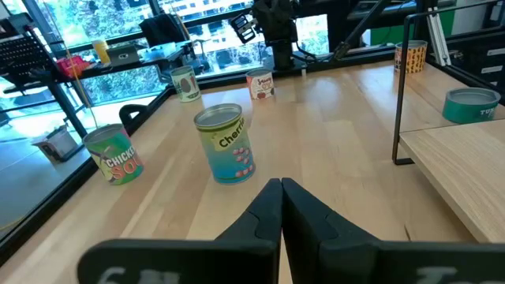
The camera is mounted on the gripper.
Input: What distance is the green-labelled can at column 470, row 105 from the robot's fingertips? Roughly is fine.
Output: 41 centimetres
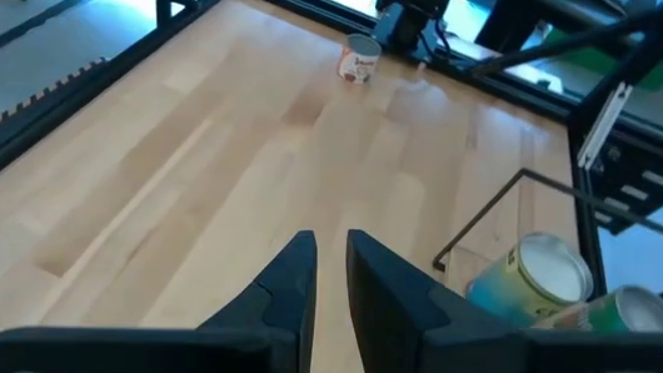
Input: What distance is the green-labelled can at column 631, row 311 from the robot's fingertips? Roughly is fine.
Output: 41 centimetres
